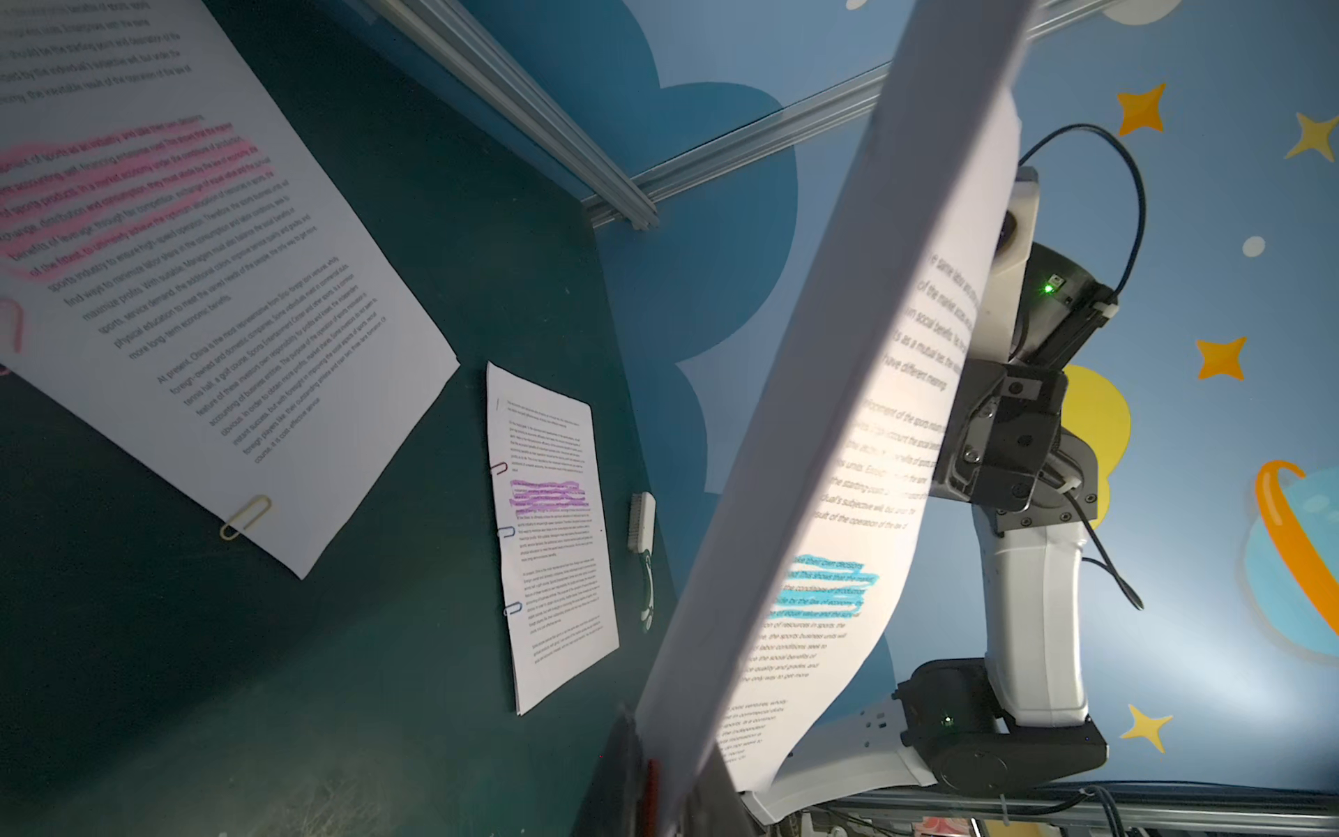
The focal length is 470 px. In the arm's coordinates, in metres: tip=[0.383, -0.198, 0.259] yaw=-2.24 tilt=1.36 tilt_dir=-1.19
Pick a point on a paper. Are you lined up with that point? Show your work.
Paper: at (230, 333)
Spot straight below the gripper: (68, 740)
Error right in the image ≈ -0.021 m, after correcting for the viewing angle (in raw pixels, the point is right of the landing spot)
Error up in the image ≈ 0.176 m
Image right, in the arm's axes = (cos(yaw), sin(yaw)) = (cos(-2.24), sin(-2.24)) = (-0.620, -0.784)
Image up, in the arm's axes = (-sin(yaw), cos(yaw)) = (0.784, -0.620)
Move = error right · image right + error up · image up = -0.021 · (-0.620, -0.784) + 0.176 · (0.784, -0.620) = (0.151, -0.093) m
Target = tip + move = (0.383, -0.198) + (0.151, -0.093) = (0.534, -0.291) m
Distance to move = √(0.151² + (-0.093)²) = 0.177 m
Lined up (within 0.02 m)? 0.177 ≥ 0.02, so no
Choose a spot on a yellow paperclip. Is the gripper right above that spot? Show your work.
Yellow paperclip: at (258, 498)
Spot straight below the gripper: (68, 740)
Error right in the image ≈ 0.024 m
Error up in the image ≈ 0.105 m
Image right, in the arm's axes = (cos(yaw), sin(yaw)) = (cos(-2.24), sin(-2.24)) = (-0.620, -0.784)
Image up, in the arm's axes = (-sin(yaw), cos(yaw)) = (0.784, -0.620)
Move = error right · image right + error up · image up = 0.024 · (-0.620, -0.784) + 0.105 · (0.784, -0.620) = (0.067, -0.084) m
Target = tip + move = (0.383, -0.198) + (0.067, -0.084) = (0.450, -0.282) m
Distance to move = √(0.067² + (-0.084)²) = 0.107 m
Lined up (within 0.02 m)? 0.107 ≥ 0.02, so no
